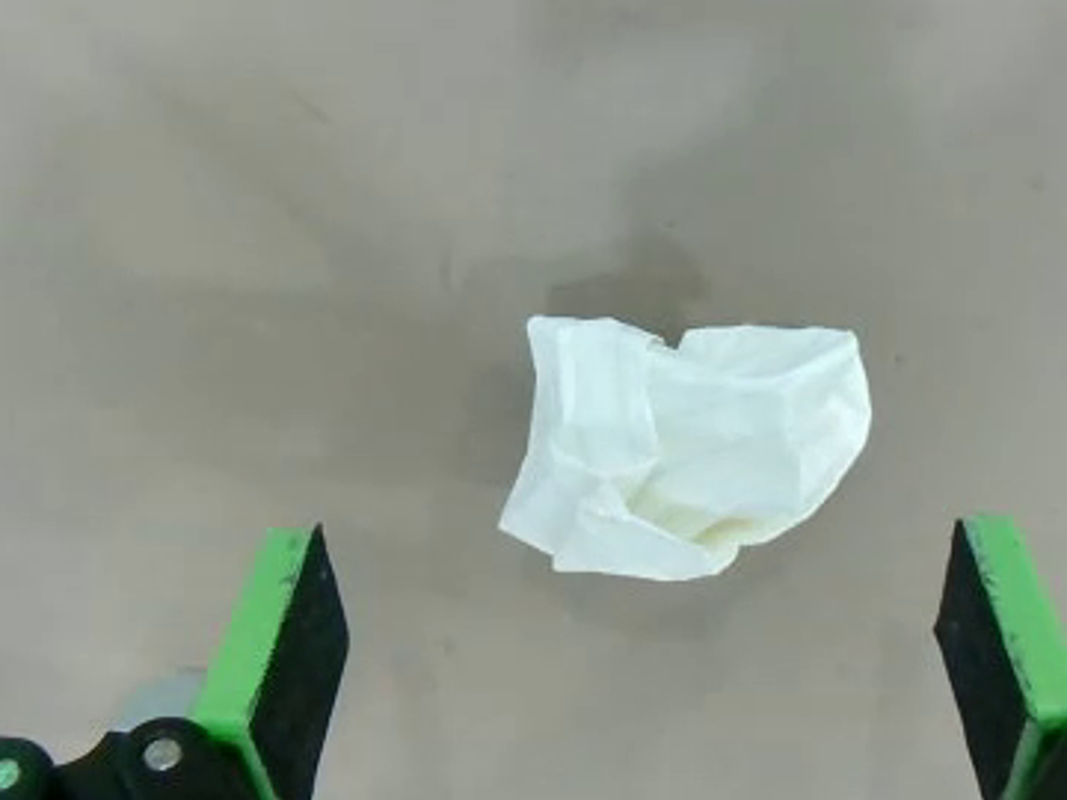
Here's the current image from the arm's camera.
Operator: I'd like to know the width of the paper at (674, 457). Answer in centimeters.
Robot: 5.0 centimeters
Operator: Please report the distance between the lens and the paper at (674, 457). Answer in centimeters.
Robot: 15.2 centimeters
